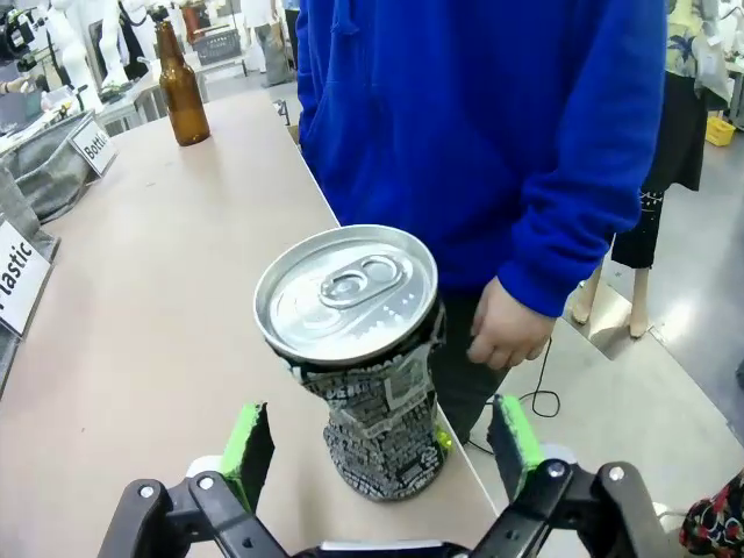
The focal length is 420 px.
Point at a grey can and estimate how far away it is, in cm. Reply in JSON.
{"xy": [363, 362], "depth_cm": 9.8}
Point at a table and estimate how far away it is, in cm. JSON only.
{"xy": [152, 292], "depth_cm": 30.5}
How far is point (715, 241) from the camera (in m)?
1.678
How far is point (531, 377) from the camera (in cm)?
126.2
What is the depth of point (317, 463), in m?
0.189
